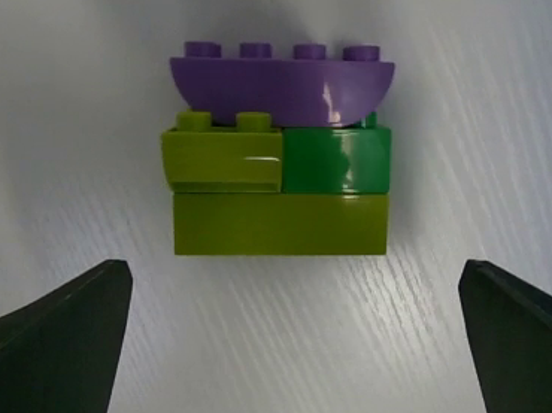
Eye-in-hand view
- Which horizontal direction in the camera image points from the green lego at pixel 215,224 toward the purple lego at pixel 309,90: right or left?
- right
- If a plate must go to the right of both the green lego at pixel 215,224 and the purple lego at pixel 309,90 in the image, which one must it go beside, the purple lego at pixel 309,90 or the green lego at pixel 215,224?
- the purple lego
